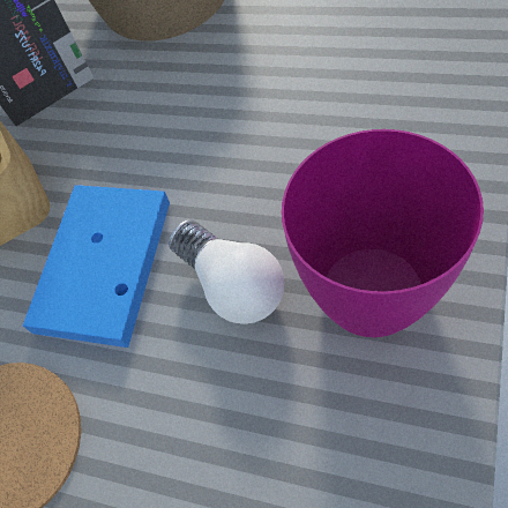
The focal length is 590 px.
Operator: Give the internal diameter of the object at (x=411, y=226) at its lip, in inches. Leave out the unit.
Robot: 3.6
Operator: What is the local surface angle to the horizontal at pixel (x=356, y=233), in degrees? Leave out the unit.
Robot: 75
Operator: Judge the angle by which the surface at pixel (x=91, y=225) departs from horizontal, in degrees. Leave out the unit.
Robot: 0
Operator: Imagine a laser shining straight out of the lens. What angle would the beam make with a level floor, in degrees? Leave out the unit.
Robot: 60
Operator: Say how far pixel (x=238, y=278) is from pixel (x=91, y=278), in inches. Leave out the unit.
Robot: 4.5
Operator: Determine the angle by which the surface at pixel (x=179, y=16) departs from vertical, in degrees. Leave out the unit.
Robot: 12
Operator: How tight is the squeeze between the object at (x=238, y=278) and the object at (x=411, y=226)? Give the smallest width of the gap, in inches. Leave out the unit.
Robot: 0.6
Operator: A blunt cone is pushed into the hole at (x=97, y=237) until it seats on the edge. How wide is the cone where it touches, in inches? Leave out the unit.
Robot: 0.3
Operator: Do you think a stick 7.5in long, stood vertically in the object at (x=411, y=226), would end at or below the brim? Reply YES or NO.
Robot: NO
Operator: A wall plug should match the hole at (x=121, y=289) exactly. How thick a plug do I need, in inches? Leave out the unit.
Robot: 0.4
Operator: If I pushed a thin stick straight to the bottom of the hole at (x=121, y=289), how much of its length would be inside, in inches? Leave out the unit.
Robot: 0.4
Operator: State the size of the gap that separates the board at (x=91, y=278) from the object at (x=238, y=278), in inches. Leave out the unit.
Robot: 0.8
